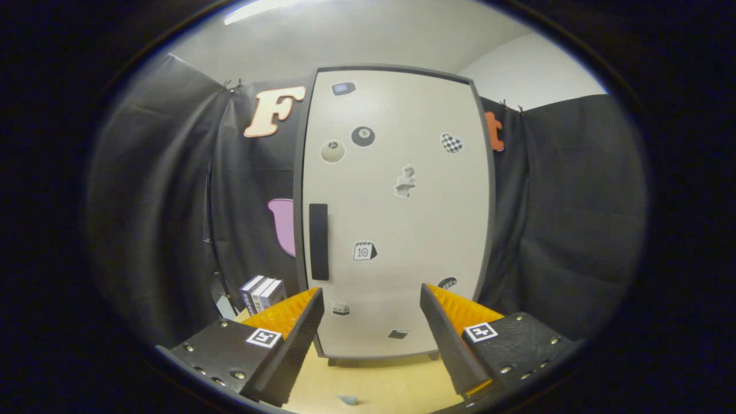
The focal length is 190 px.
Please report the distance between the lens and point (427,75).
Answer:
about 301 mm
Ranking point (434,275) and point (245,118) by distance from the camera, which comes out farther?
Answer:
point (245,118)
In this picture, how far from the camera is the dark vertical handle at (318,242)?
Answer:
about 272 mm
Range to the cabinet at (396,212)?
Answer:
about 297 mm
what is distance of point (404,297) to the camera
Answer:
about 309 mm
